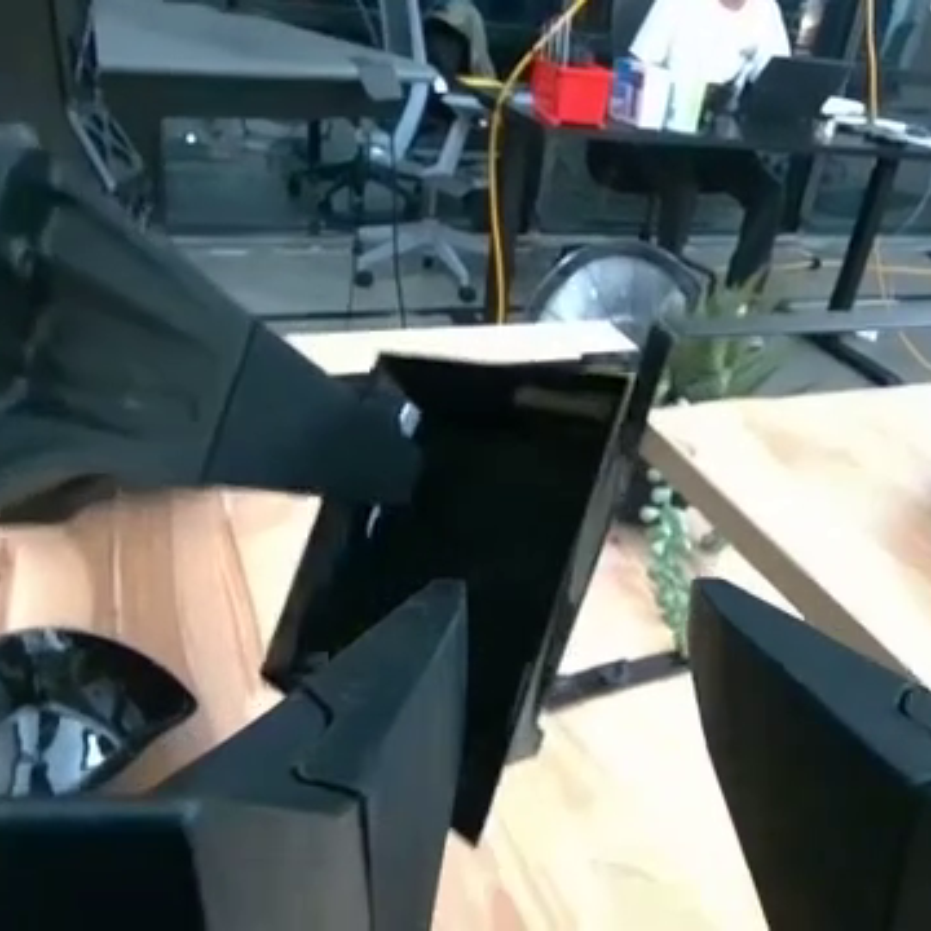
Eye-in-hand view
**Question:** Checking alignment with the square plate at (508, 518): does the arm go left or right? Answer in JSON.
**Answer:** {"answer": "left"}

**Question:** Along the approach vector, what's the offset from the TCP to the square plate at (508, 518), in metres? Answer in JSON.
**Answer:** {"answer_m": 0.025}

